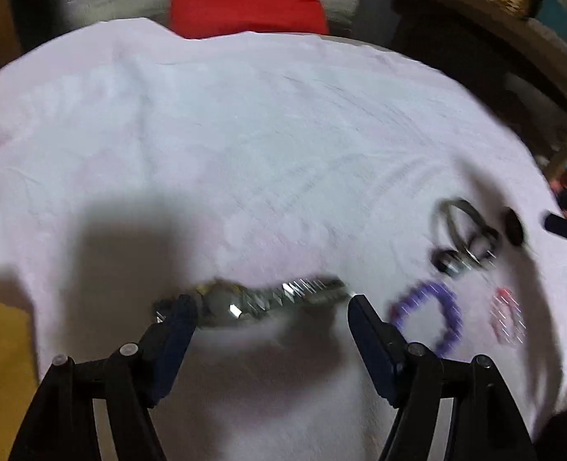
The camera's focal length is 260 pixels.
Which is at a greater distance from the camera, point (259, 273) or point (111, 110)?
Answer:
point (111, 110)
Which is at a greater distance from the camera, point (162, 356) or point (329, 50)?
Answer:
point (329, 50)
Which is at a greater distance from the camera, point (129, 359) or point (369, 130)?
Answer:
point (369, 130)
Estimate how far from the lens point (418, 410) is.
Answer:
0.045 meters
